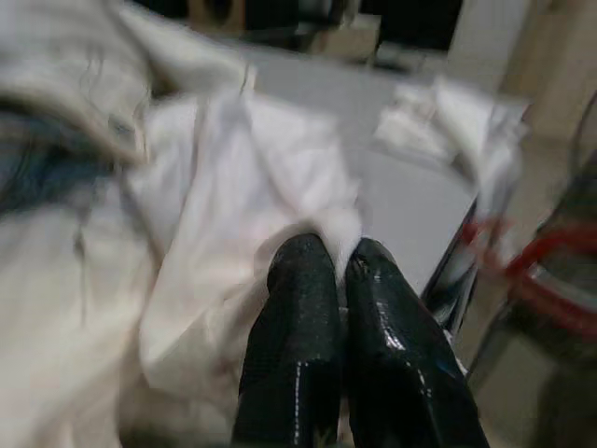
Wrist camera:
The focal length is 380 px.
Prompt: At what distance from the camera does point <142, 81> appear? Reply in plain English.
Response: 26.2 cm or so.

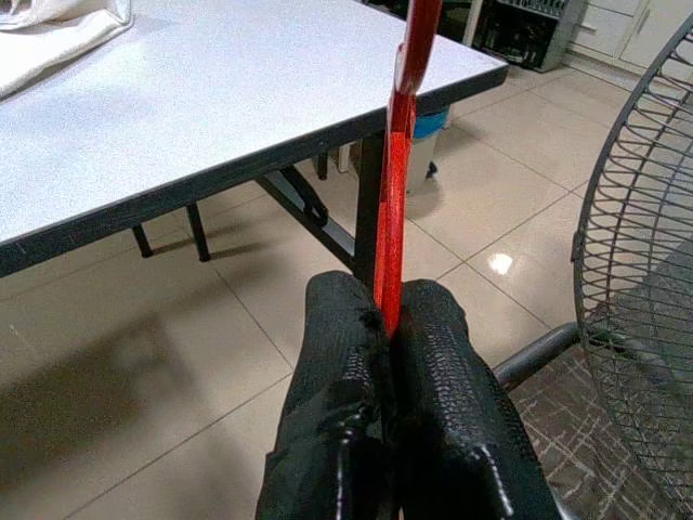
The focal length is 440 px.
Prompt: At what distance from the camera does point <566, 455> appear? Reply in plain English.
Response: 39.9 cm or so.

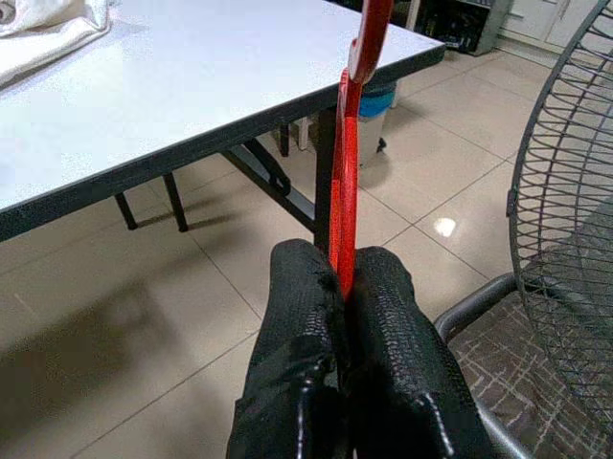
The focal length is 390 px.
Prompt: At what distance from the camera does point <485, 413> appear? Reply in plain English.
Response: 38.0 cm or so.

